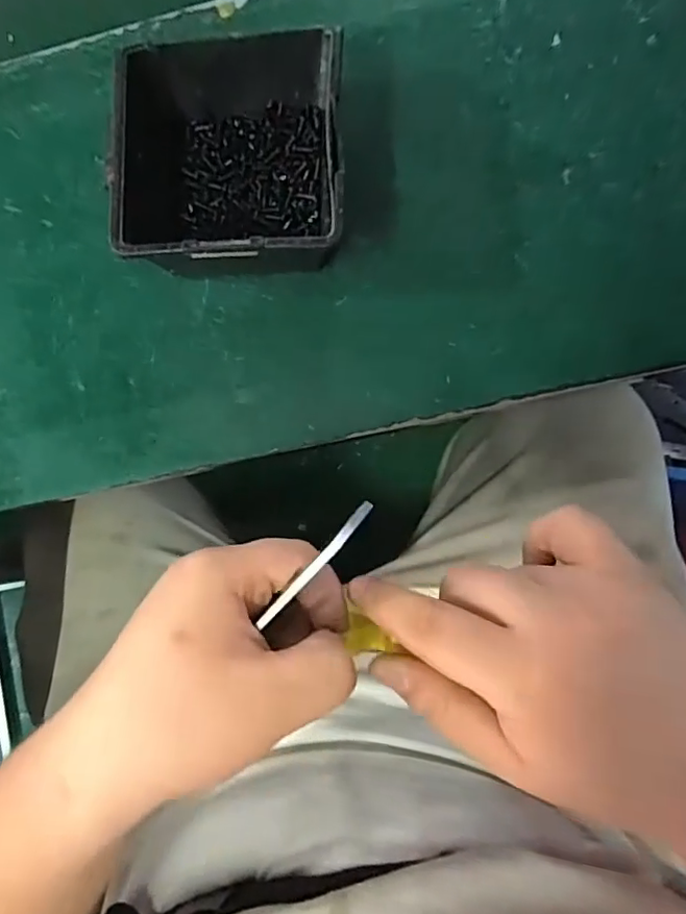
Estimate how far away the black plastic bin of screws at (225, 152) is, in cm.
32.9
